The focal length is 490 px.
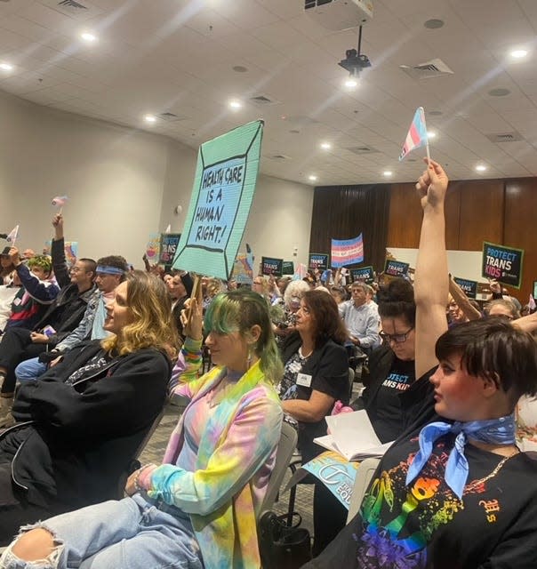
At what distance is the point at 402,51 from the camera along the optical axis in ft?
20.4

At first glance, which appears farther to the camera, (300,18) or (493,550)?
(300,18)

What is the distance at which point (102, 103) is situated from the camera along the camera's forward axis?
9.27m

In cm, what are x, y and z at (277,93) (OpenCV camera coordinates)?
(16, -321, 817)

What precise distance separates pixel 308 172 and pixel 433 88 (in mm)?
6945

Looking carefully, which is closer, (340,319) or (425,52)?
(340,319)

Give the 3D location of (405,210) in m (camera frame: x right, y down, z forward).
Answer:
(4.14, -2.24, 14.66)

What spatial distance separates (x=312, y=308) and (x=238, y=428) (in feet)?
4.63

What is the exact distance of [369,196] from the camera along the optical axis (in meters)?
15.4

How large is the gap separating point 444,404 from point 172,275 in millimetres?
4419

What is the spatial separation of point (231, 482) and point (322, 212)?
50.1 ft

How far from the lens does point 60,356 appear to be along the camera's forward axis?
113 inches

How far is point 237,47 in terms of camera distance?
21.5 feet

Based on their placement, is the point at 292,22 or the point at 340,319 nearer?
the point at 340,319

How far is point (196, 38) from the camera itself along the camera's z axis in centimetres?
641

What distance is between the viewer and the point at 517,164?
1145 centimetres

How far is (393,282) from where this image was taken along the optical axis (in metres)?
2.34

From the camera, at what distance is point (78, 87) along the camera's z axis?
8531mm

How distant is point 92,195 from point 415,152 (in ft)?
23.6

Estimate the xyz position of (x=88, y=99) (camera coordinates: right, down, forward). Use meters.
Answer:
(-3.36, -3.46, 9.08)

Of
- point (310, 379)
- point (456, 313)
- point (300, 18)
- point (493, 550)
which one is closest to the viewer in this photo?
point (493, 550)

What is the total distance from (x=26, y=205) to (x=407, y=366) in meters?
9.24

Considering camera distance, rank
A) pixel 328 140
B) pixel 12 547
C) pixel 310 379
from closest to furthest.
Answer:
pixel 12 547
pixel 310 379
pixel 328 140
